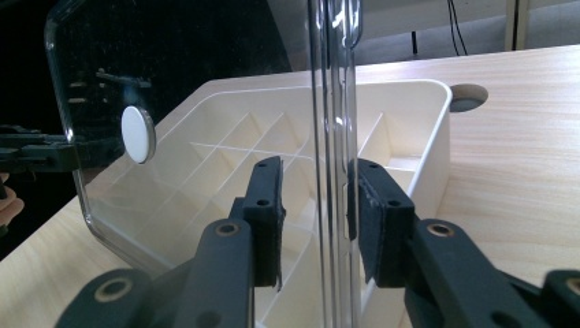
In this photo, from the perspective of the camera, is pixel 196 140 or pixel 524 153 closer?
pixel 196 140

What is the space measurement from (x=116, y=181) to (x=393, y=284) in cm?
24.1

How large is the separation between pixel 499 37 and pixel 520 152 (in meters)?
1.50

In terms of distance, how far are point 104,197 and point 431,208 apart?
272 millimetres

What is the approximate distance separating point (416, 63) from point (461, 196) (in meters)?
0.22

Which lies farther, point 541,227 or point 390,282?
point 541,227

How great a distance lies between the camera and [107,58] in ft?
0.71

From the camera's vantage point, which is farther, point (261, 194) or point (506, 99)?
point (506, 99)

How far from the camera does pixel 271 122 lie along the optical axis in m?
0.14

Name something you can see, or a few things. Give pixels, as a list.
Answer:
- box (431, 137)

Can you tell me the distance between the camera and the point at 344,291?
0.09 meters

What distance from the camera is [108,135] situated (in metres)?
0.24

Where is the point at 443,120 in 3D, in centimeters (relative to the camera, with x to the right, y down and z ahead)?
(9.9, -2.7, 18.9)

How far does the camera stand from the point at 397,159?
279 mm

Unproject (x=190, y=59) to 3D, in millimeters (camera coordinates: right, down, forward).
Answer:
(-57, -61, 173)

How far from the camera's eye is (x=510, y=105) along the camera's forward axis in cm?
27.0

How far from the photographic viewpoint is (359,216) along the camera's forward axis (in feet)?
0.29

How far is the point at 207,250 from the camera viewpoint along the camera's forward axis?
2.46 inches
